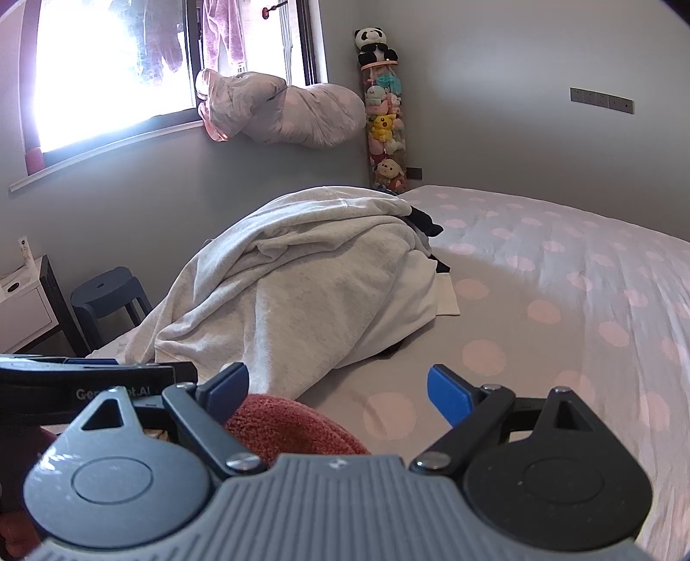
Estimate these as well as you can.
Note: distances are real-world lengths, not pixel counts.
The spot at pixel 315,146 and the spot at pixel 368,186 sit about twenty-eight inches from each other.
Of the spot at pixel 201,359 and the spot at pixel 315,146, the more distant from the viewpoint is the spot at pixel 315,146.
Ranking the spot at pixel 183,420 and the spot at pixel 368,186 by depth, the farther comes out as the spot at pixel 368,186.
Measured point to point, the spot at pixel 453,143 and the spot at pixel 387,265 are seventy-eight inches apart.
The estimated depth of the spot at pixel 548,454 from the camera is two inches.
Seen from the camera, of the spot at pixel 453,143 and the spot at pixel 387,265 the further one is the spot at pixel 453,143.
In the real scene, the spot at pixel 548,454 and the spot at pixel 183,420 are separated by three inches, point to point.
